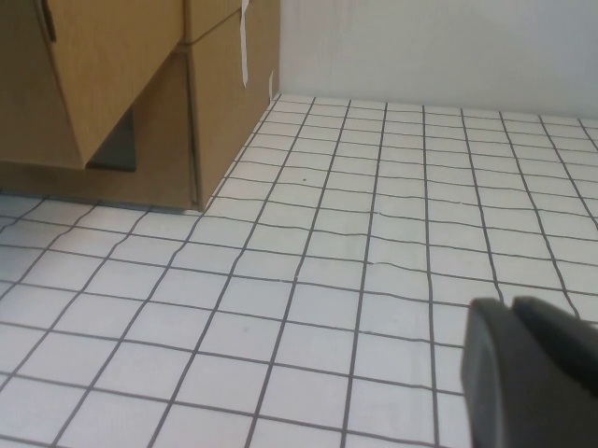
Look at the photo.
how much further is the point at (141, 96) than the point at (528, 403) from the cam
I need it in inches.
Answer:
Roughly 14.1 in
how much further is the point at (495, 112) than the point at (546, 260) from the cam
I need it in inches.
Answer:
Roughly 11.5 in
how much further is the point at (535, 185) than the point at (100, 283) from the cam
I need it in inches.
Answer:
Roughly 6.1 in
